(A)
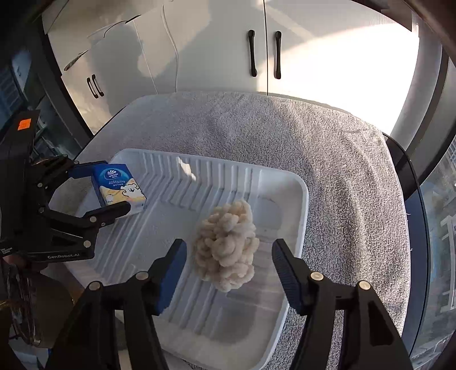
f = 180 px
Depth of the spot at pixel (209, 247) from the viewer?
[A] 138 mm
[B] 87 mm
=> A
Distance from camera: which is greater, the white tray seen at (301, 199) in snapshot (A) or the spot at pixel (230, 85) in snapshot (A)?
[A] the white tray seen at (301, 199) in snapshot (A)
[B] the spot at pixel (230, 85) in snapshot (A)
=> B
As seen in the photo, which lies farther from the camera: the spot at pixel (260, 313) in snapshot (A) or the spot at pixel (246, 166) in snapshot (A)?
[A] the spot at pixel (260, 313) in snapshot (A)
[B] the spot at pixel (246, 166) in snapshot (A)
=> B
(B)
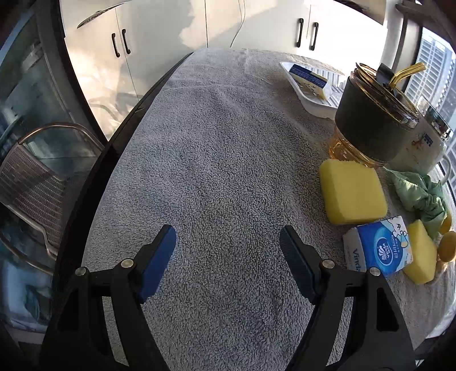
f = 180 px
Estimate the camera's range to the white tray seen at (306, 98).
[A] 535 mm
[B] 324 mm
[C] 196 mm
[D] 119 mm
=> C
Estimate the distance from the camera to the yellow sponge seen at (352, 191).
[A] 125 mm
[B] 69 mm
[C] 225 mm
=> A
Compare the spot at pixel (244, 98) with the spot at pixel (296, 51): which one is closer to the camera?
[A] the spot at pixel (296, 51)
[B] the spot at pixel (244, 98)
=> B
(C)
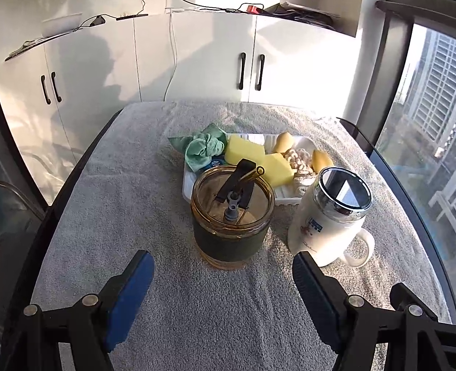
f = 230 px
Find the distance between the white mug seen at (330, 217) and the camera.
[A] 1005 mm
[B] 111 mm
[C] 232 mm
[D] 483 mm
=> C
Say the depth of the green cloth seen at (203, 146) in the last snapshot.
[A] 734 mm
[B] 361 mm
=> B
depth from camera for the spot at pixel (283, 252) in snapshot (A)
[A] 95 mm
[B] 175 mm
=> A
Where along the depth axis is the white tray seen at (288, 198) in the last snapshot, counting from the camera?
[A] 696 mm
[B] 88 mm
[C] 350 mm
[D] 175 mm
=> C
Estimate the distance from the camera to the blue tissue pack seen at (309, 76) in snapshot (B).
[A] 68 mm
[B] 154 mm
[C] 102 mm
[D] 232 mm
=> D
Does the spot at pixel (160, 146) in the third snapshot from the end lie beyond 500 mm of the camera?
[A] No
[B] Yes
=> A
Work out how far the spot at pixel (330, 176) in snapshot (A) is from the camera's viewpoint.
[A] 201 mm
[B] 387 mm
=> A
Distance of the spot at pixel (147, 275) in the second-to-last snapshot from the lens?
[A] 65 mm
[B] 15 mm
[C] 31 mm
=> A
